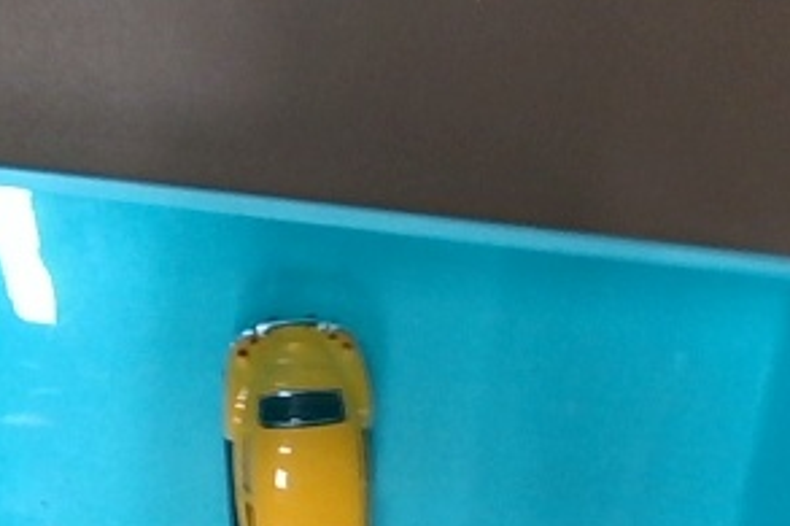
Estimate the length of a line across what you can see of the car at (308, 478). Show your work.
Actual size ~ 4.3 cm
Edges: (230, 482), (370, 475)
Size in pixels = sqrt((370 - 230)**2 + (482 - 475)**2) = 140 px
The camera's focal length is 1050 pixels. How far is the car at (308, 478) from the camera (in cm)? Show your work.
Depth = focal length * actual size / size in pixels = 1050 * 4.3 / 140 = 32.2 cm
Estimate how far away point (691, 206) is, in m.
0.36
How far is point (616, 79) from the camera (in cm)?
34.1
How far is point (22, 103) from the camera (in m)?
0.30
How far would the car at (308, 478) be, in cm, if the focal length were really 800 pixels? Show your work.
Depth = focal length * actual size / size in pixels = 800 * 4.3 / 140 = 24.6 cm
